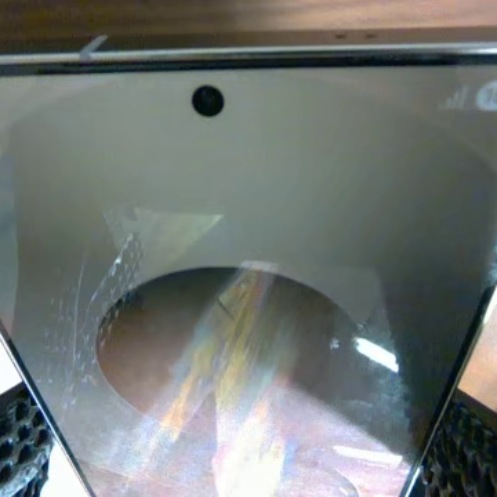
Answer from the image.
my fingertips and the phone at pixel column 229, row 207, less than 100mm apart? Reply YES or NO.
YES

